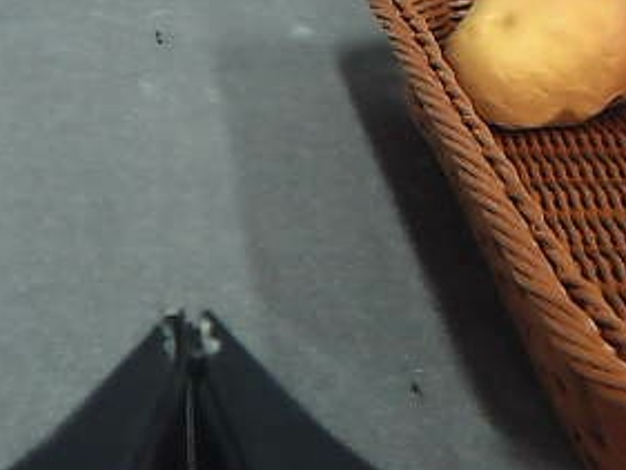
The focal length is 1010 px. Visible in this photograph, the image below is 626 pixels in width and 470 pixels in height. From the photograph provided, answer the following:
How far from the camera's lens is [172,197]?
387 mm

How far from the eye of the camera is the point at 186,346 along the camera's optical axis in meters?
0.119

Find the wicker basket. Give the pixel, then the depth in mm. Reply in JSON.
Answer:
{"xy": [620, 341], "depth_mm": 245}

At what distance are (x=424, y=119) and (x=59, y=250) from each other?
0.467 ft

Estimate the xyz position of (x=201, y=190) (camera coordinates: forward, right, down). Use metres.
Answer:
(0.393, -0.043, -0.017)

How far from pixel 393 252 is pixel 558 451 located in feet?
0.315

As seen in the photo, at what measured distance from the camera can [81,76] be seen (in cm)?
45.9

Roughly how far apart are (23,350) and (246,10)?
11.26 inches

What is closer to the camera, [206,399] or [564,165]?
[206,399]

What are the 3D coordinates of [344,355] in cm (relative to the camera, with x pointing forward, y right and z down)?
(32.6, 0.9, 3.8)

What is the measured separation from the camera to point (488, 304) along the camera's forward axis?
35.6cm

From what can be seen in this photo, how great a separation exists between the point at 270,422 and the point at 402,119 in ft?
1.197

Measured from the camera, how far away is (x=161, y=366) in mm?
113

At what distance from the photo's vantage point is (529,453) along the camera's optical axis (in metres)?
0.303

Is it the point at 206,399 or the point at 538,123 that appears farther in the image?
the point at 538,123

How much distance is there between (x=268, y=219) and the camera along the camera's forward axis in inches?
15.07

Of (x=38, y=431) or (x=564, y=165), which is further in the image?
(x=564, y=165)

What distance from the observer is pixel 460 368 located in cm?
32.8
